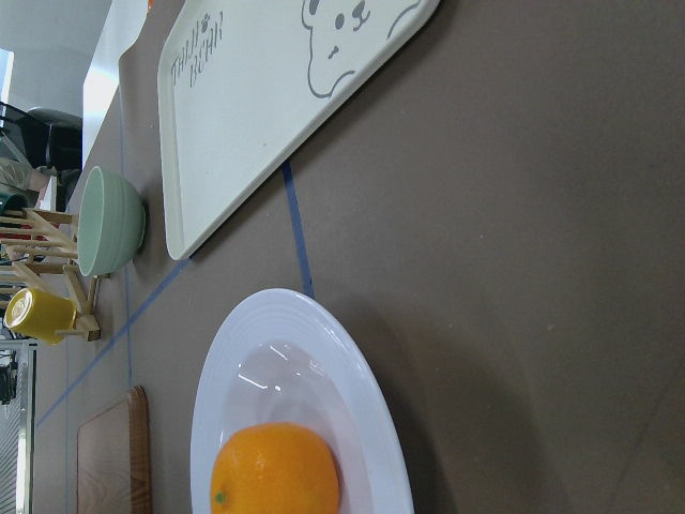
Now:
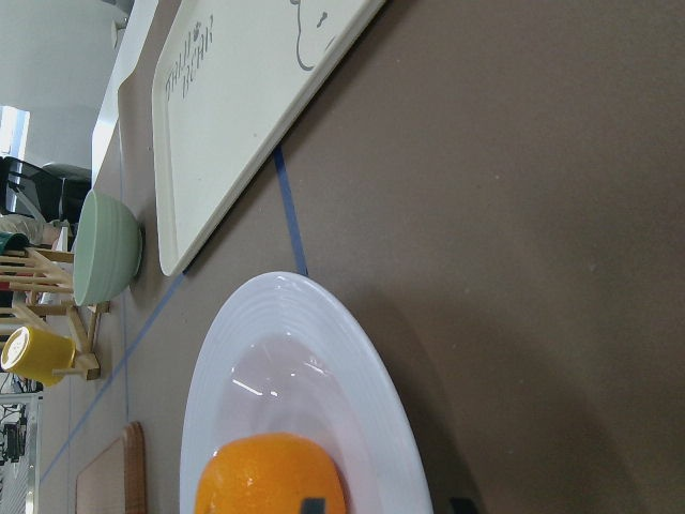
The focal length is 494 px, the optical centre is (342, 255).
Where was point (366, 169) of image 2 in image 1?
[369, 202]
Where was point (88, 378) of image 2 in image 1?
[89, 339]
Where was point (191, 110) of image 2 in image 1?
[199, 101]
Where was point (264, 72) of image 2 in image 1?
[276, 85]
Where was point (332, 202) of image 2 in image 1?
[336, 225]
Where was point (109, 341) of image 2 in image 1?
[110, 306]
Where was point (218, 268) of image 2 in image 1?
[225, 260]
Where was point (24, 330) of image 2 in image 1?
[27, 292]
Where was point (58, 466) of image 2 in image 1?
[55, 415]
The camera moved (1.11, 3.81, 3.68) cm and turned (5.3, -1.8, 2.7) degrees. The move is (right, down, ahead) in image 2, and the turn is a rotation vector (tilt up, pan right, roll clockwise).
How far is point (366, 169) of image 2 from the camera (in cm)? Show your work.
Same point in image 1: (369, 202)
Lens distortion: small
With the camera's turn undone = (369, 202) rotated by (-5.3, 1.8, -2.7) degrees = (383, 246)
Shift in y = 246 − 169 = 77 px
Pixels from centre = 246 − 255 = -9 px
Depth = (focal length × move down − pixels from centre × move ahead) / shift = (494 × 3.81 − (-9) × 3.68) / 77 = (1882.14 − (-33.12)) / 77 = 1915.26 / 77 = 24.9 cm
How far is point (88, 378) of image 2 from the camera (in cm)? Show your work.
Same point in image 1: (89, 339)
Lens distortion: small
With the camera's turn undone = (89, 339) rotated by (-5.3, 1.8, -2.7) degrees = (108, 397)
Shift in x = 108 − 88 = 20 px
Pixels from centre = 108 − 342 = -234 px
Depth = (focal length × move right − pixels from centre × move ahead) / shift = (494 × 1.11 − (-234) × 3.68) / 20 = (548.34 − (-861.12)) / 20 = 1409.46 / 20 = 70.5 cm
